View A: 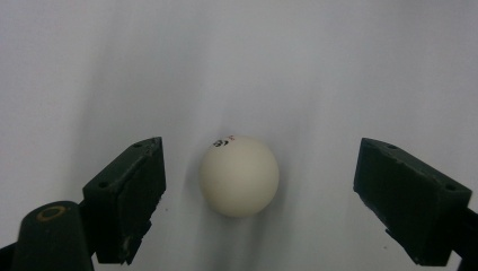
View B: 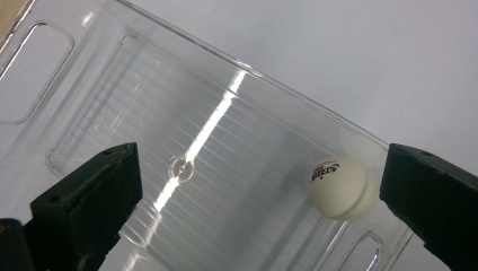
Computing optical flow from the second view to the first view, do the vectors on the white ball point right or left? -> left
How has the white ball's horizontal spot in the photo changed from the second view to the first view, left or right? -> left
